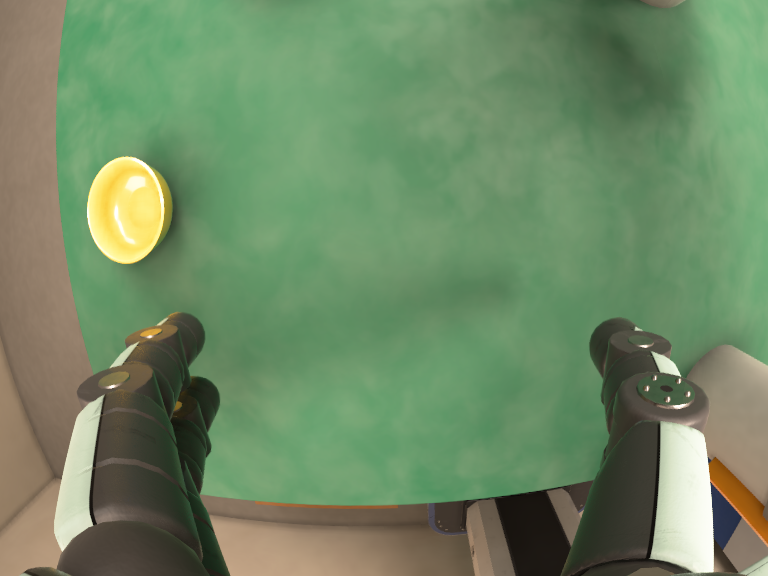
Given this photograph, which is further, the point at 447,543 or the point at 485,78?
the point at 447,543

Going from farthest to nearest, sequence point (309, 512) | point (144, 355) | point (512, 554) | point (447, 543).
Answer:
point (309, 512) → point (447, 543) → point (512, 554) → point (144, 355)

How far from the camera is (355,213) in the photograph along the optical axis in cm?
23.1

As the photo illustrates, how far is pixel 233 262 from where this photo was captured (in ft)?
0.791

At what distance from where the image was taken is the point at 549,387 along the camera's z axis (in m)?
0.254

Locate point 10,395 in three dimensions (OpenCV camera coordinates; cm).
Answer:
(-173.8, 50.0, 117.0)

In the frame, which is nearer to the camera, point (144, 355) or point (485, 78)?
point (144, 355)

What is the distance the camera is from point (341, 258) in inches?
9.38

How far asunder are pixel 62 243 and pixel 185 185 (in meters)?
1.299

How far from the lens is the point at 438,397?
0.258m

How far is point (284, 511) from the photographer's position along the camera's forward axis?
1.255 metres

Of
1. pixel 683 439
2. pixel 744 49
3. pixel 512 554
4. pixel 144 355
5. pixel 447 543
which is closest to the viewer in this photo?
pixel 683 439

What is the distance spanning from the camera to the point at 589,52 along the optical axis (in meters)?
0.200

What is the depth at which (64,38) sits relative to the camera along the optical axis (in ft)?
0.659

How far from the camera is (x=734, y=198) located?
21.5 centimetres

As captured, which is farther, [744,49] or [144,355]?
[744,49]

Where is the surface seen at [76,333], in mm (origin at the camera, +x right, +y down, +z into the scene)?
(-1138, 168, 1124)

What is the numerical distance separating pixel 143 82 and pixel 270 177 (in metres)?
0.127

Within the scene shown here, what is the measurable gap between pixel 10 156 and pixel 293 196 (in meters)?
1.668

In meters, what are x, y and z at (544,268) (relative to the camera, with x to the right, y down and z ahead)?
(0.103, -0.012, 0.235)

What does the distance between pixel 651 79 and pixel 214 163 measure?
0.304m

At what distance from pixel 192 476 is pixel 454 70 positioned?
0.241 m

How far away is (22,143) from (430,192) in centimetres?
166.6
